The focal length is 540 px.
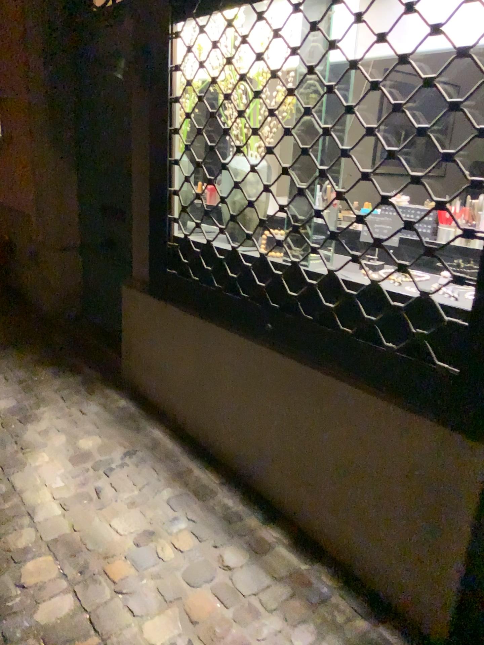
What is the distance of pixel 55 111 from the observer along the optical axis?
3301mm

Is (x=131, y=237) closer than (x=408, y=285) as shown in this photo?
No

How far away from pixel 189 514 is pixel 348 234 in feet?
3.76

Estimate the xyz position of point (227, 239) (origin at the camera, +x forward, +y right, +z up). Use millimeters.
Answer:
(2135, -57, 304)

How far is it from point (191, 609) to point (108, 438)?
96 cm

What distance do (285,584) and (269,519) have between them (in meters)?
0.31

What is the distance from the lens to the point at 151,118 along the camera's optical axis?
243 centimetres

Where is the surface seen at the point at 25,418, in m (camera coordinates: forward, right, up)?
(2.46, -0.99, -0.47)

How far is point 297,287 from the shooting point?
1.85m

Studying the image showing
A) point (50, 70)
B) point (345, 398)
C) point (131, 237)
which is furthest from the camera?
point (50, 70)

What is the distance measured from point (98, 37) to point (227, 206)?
5.68ft

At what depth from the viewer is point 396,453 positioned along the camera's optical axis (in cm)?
157

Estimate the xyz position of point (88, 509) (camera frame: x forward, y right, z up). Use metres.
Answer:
(1.94, -0.55, -0.70)

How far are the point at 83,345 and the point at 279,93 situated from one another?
1956mm

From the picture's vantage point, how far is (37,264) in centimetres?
374

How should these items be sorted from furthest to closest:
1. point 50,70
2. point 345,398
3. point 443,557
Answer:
point 50,70 → point 345,398 → point 443,557

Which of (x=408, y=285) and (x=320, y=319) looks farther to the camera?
(x=320, y=319)

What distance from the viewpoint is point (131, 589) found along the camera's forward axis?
1625 mm

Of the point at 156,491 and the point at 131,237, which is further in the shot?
the point at 131,237

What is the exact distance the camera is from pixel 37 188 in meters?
3.56

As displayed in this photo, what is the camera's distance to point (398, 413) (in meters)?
1.55

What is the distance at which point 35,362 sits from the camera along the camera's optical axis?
3012 millimetres

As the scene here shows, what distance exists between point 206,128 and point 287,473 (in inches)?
54.3
